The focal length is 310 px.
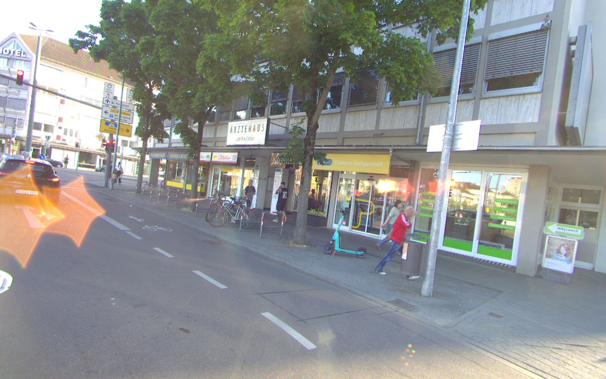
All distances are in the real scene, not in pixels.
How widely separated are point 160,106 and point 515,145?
20.2 m

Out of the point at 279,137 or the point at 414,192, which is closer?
the point at 414,192

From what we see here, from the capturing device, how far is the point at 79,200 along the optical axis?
13.4 meters

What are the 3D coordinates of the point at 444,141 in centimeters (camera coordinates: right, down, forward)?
(265, -103, 590)

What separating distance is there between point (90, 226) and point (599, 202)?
60.1 feet

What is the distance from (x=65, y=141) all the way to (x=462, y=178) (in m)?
63.7

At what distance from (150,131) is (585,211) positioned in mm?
21790

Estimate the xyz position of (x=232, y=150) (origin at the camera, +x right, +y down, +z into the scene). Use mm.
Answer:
(-3816, -2418, 16468)

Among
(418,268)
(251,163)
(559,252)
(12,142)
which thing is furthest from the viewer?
(12,142)

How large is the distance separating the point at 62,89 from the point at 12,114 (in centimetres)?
805

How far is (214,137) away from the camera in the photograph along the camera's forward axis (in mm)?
21291

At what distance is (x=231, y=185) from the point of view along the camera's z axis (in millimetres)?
22136

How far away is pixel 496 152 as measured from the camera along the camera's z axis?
7976 mm

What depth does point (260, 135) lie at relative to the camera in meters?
14.9

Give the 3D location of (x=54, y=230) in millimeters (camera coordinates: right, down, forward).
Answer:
(-5650, 700, 7038)

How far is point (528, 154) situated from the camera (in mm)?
7521

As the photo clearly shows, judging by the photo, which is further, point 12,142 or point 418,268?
point 12,142

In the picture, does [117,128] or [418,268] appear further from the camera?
[117,128]

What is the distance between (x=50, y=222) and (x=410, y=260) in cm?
869

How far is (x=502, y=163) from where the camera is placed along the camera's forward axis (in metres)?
9.23

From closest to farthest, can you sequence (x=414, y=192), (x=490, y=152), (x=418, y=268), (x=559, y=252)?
(x=418, y=268)
(x=490, y=152)
(x=559, y=252)
(x=414, y=192)

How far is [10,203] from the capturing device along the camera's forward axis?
9.73m

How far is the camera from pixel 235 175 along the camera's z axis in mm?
19166
